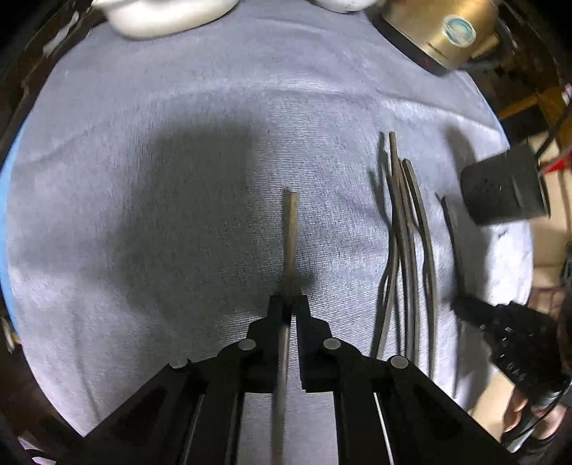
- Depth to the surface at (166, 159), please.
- 4.4 inches
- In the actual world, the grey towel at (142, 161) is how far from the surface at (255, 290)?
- 4.2 inches
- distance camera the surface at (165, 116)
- 4.4 inches
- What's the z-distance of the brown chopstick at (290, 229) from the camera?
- 4.9 inches
